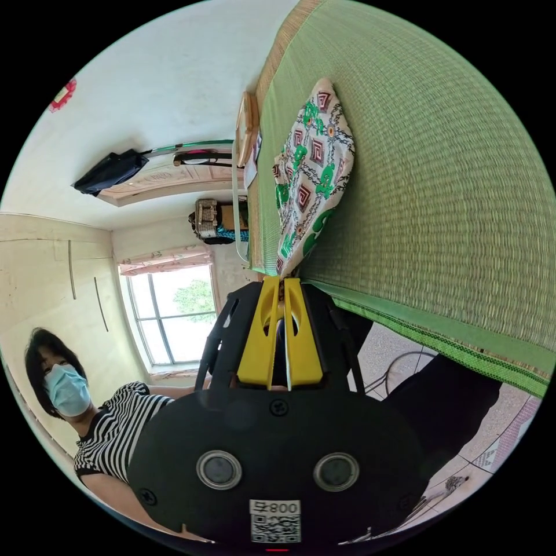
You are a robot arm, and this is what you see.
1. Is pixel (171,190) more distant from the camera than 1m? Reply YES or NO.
YES
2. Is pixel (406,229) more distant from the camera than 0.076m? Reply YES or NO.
YES
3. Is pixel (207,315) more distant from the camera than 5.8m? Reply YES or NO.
NO
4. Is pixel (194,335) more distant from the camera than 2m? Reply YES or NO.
YES
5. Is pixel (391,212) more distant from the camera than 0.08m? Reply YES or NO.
YES
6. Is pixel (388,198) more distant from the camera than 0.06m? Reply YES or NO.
YES
